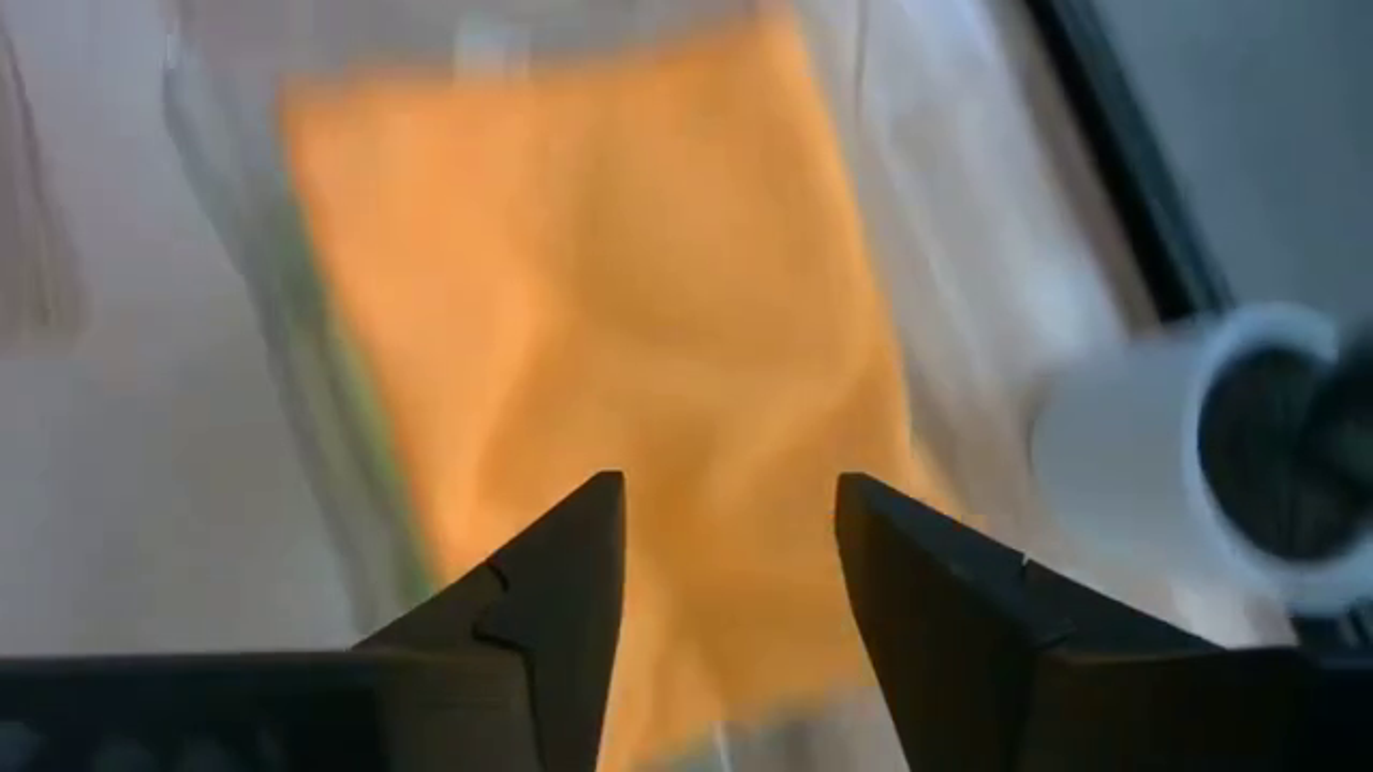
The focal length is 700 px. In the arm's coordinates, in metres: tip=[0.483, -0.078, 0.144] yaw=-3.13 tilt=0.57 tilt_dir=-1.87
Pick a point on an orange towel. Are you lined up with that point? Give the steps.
Orange towel: pixel (601, 322)
Spot straight below the gripper: (649, 505)
Error right in the image ~ -0.016 m
Error up in the image ~ 0.055 m
Image right, in the arm's axes = (cos(yaw), sin(yaw)) = (cos(-3.13), sin(-3.13)) = (-1.000, -0.012)
Image up, in the arm's axes = (-sin(yaw), cos(yaw)) = (0.012, -1.000)
Move = error right * image right + error up * image up = -0.016 * (-1.000, -0.012) + 0.055 * (0.012, -1.000) = (0.017, -0.055) m
New position = tip + move = (0.483, -0.078) + (0.017, -0.055) = (0.500, -0.133) m
Distance to move = sqrt(0.017**2 + (-0.055)**2) = 0.058 m
Lined up (within 0.02 m)? 0.058 >= 0.02, so no
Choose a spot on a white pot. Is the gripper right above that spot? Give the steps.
White pot: pixel (1161, 449)
Spot straight below the gripper: (649, 505)
Error right in the image ~ 0.176 m
Error up in the image ~ 0.020 m
Image right, in the arm's axes = (cos(yaw), sin(yaw)) = (cos(-3.13), sin(-3.13)) = (-1.000, -0.012)
Image up, in the arm's axes = (-sin(yaw), cos(yaw)) = (0.012, -1.000)
Move = error right * image right + error up * image up = 0.176 * (-1.000, -0.012) + 0.020 * (0.012, -1.000) = (-0.176, -0.022) m
New position = tip + move = (0.483, -0.078) + (-0.176, -0.022) = (0.307, -0.100) m
Distance to move = sqrt((-0.176)**2 + (-0.022)**2) = 0.177 m
Lined up (within 0.02 m)? 0.177 >= 0.02, so no
